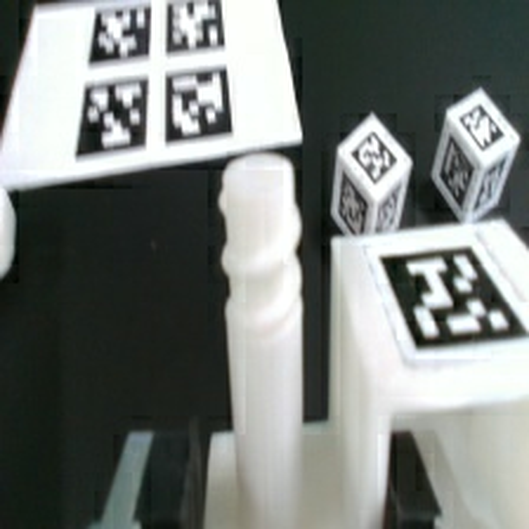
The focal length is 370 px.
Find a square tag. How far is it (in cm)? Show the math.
Location: (114, 114)
Endpoints: (81, 118), (145, 118)
Size in pixels = 145 − 81 = 64 px
Physical size ≈ 4.4 cm
Distance from the camera = focal length × physical size / size in pixels = 370 × 4.4 / 64 = 25.4 cm
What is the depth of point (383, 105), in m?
0.273
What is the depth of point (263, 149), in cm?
25.0
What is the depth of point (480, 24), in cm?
31.1
